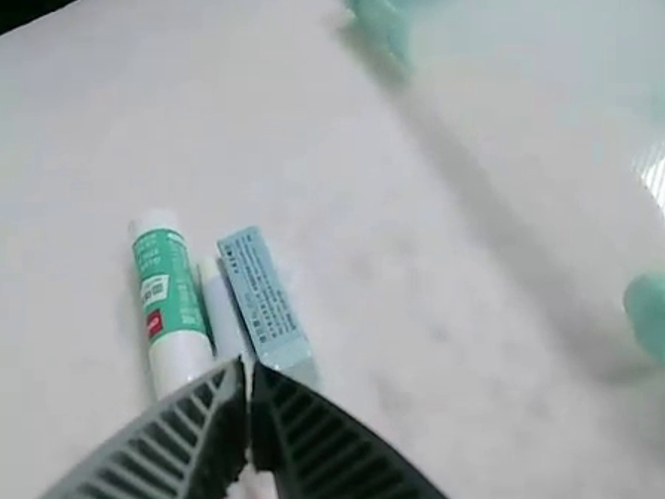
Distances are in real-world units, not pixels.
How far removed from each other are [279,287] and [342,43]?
0.14 m

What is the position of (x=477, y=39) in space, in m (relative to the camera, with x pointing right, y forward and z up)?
(0.059, 0.282, 0.087)

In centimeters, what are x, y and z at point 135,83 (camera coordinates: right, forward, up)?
(-10.0, 33.6, 8.4)

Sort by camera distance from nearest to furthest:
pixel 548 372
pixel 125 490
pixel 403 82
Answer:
pixel 125 490, pixel 548 372, pixel 403 82

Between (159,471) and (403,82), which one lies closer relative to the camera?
(159,471)

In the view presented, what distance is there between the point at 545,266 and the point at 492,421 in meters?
0.05

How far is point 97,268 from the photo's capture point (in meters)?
0.26

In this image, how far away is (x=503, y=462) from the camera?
17.8cm

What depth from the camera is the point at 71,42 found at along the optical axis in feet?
1.24

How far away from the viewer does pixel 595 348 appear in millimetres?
191

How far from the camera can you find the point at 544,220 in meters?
0.22

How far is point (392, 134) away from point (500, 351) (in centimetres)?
10.2

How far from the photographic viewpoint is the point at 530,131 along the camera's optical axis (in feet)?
0.80

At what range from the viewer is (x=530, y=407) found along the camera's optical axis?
0.608 ft

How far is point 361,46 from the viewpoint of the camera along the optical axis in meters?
0.30

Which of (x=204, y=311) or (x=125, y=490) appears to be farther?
(x=204, y=311)

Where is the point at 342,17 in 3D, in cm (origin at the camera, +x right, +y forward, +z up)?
(0.4, 32.0, 11.0)

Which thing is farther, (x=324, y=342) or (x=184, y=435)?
(x=324, y=342)

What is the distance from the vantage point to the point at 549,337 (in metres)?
0.20

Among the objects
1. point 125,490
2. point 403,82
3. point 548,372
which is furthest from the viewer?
point 403,82

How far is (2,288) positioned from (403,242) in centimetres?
16.9

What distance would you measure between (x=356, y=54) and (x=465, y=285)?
0.13 meters
